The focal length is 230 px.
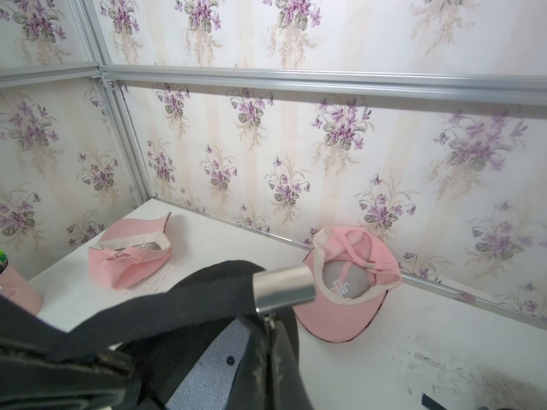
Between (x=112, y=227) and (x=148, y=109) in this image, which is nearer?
(x=112, y=227)

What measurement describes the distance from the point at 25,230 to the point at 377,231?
0.88 meters

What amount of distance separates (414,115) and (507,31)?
0.14 meters

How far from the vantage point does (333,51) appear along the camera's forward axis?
1.409ft

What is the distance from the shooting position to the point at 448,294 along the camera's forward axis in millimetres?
535

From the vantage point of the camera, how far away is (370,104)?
450 mm

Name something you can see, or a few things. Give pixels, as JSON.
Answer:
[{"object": "silver buckle", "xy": [284, 286]}]

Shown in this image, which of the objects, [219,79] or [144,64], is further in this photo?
[144,64]

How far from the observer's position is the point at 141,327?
76 mm

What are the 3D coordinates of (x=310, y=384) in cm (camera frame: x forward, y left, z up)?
(38.0, -5.9, -27.4)

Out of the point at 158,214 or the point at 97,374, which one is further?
the point at 158,214

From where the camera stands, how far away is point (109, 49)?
0.60 m

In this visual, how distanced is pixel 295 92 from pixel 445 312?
1.734ft

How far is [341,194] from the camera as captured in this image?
0.56 meters

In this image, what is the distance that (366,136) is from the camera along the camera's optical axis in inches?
18.96

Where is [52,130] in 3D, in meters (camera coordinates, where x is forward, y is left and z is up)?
(0.565, 0.567, 0.178)

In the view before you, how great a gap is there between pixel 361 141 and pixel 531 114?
247mm

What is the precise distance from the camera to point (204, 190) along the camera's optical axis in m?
0.73
